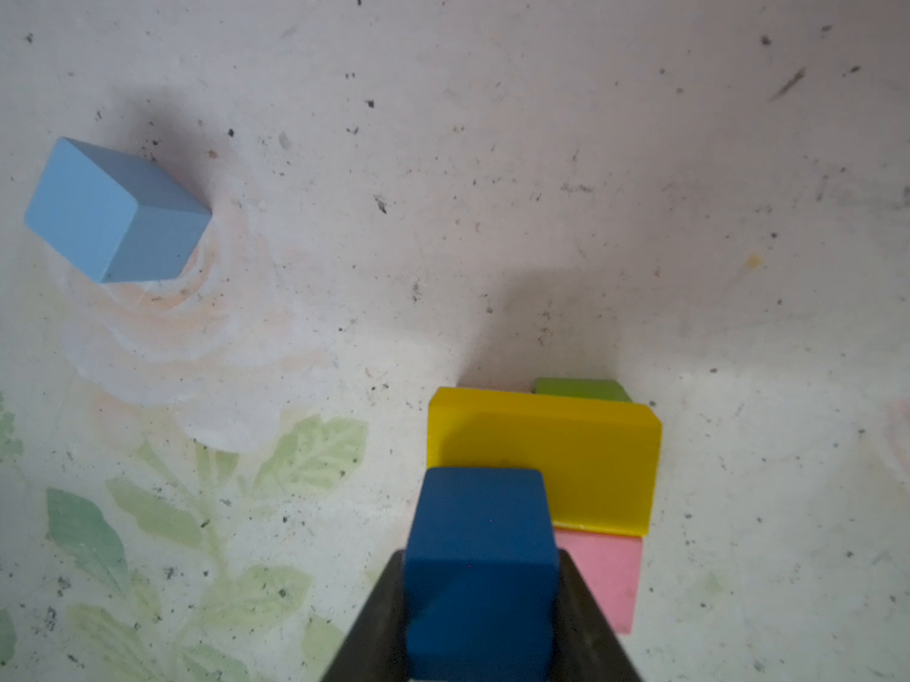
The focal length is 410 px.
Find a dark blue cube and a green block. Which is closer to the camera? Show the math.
Dark blue cube: at (480, 574), depth ≈ 7.7 cm
Green block: at (605, 386), depth ≈ 14.2 cm
Depths: 7.7 < 14.2
Closer: dark blue cube
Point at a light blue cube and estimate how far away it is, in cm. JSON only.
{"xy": [113, 214], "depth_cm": 12.2}
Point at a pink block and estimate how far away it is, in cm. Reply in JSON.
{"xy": [605, 557], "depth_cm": 10.9}
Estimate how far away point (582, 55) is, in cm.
12.9
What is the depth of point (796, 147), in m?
0.13
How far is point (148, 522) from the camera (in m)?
0.18
